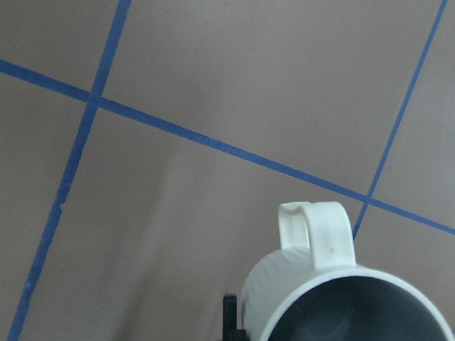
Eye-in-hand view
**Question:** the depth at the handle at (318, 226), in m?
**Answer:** approximately 0.153 metres

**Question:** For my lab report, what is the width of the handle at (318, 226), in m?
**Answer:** approximately 0.030 metres

